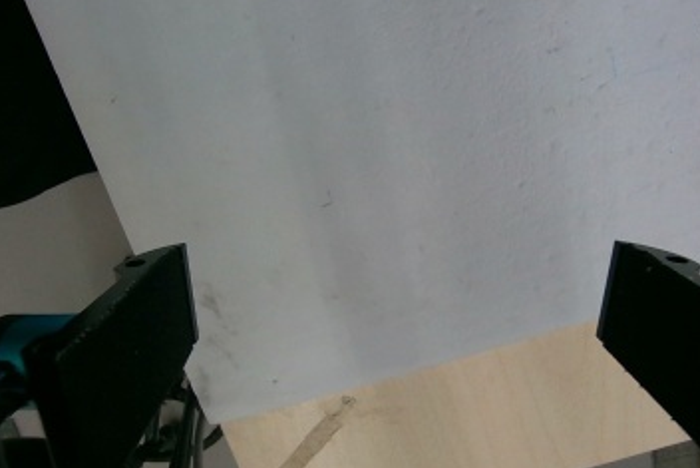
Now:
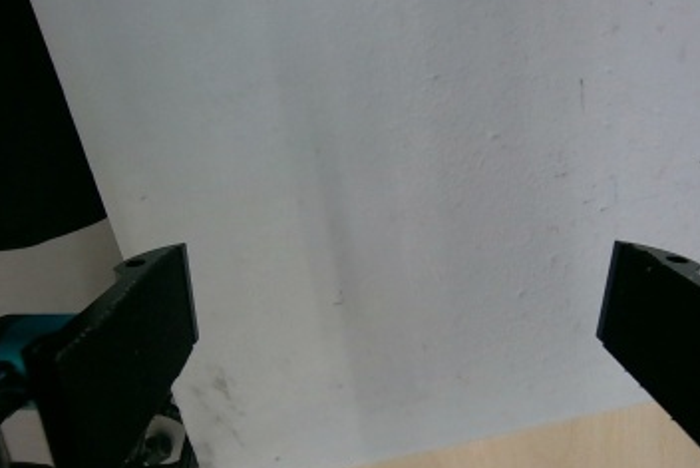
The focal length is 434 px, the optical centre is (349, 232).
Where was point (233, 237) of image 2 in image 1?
[212, 139]
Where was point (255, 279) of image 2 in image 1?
[238, 184]
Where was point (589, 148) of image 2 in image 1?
[581, 18]
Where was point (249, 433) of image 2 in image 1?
[245, 354]
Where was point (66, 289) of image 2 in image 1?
[74, 283]
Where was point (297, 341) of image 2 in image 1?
[287, 250]
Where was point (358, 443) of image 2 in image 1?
[360, 359]
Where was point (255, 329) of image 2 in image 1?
[242, 239]
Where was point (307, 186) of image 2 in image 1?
[285, 77]
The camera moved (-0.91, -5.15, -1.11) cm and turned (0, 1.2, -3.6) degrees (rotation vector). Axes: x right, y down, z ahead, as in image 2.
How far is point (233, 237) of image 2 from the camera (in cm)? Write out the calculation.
In image 1: (212, 139)
Lens distortion: small
Without the rotation = (212, 139) rotated by (0, -1.2, 3.6) degrees = (208, 130)
Parallax in y = 130 - 237 = -107 px
Pixels from centre = 130 - 232 = -102 px
Depth = (focal length * move down - pixels from centre * move ahead) / parallax = (434 * (-5.15) - (-102) * (-1.11)) / (-107) = (-2235.1 - 113.22) / (-107) = -2348.32 / (-107) = 21.9 cm
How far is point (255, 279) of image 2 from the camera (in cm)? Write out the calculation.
In image 1: (238, 184)
Lens distortion: small
Without the rotation = (238, 184) rotated by (0, -1.2, 3.6) degrees = (232, 177)
Parallax in y = 177 - 279 = -102 px
Pixels from centre = 177 - 232 = -55 px
Depth = (focal length * move down - pixels from centre * move ahead) / parallax = (434 * (-5.15) - (-55) * (-1.11)) / (-102) = (-2235.1 - 61.05) / (-102) = -2296.15 / (-102) = 22.5 cm
